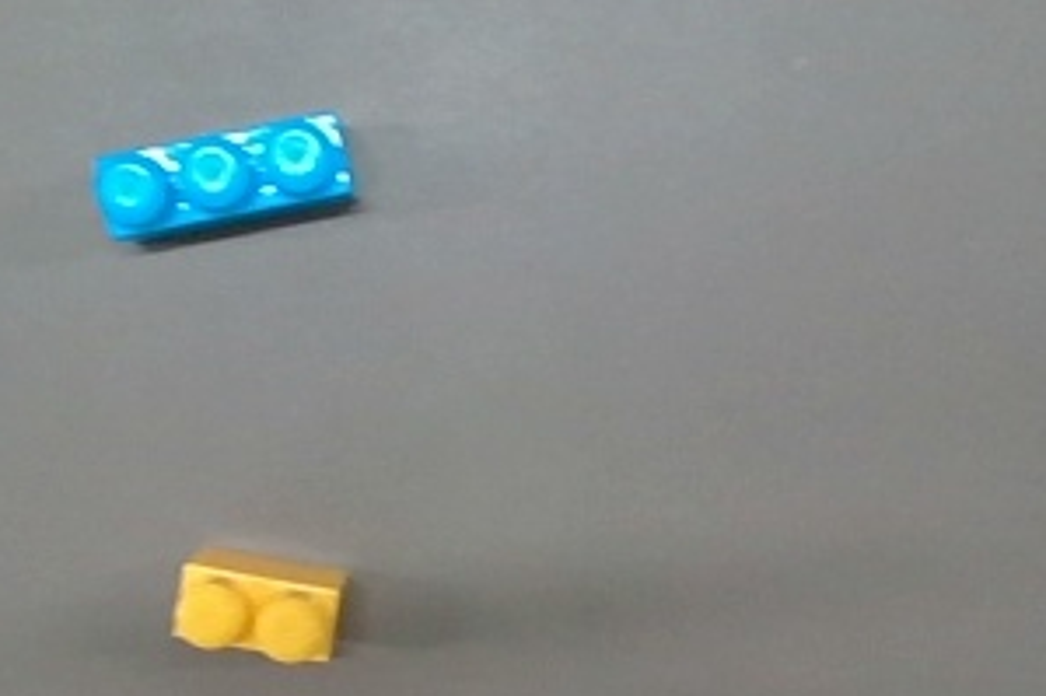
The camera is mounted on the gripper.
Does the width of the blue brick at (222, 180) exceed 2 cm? Yes.
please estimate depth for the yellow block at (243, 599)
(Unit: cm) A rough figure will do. Seen from the camera, the yellow block at (243, 599) lies at a depth of 54 cm.
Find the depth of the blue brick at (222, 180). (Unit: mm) The blue brick at (222, 180) appears at a camera distance of 510 mm.
